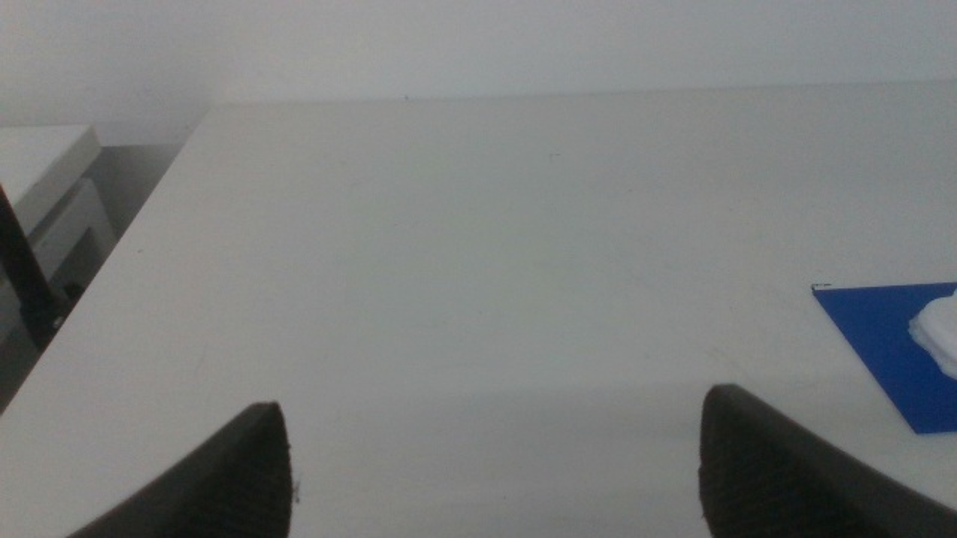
Should the end effector go left or right so it's aligned with the shoe at (941, 332)?
right
Along the gripper's pointing direction, would the shoe at (941, 332) lie beyond a 290 millimeters advance? Reply YES or NO.
NO.
